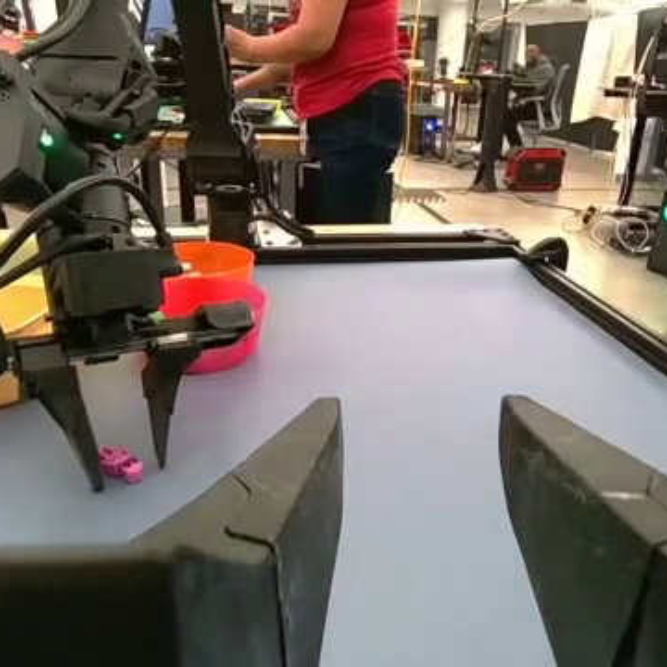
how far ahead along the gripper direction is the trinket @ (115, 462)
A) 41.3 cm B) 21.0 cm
B
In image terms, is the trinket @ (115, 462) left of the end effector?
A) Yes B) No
A
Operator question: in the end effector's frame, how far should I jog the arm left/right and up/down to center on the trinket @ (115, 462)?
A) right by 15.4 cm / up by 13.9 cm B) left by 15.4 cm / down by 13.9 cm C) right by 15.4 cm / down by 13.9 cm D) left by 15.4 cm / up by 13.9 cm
B
